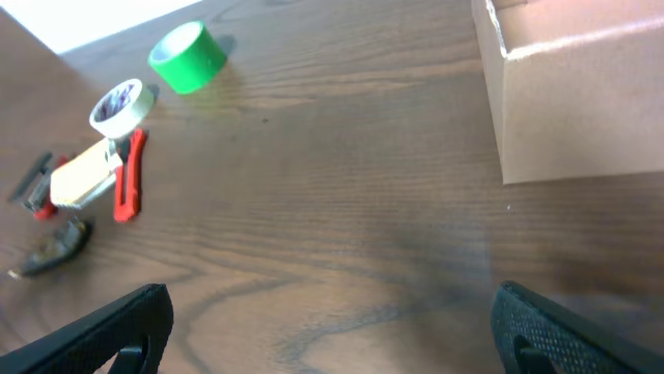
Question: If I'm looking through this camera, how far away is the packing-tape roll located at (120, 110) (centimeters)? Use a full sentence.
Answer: Seen from the camera, the packing-tape roll located at (120, 110) lies at a depth of 46.2 centimeters.

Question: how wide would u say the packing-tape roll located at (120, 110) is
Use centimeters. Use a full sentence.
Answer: The span of the packing-tape roll located at (120, 110) from edge to edge is 8.2 centimeters.

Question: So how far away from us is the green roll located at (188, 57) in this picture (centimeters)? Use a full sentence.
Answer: The camera is separated from the green roll located at (188, 57) by 41.4 centimeters.

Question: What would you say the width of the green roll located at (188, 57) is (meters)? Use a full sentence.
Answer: The true width of the green roll located at (188, 57) is 0.081 meters.

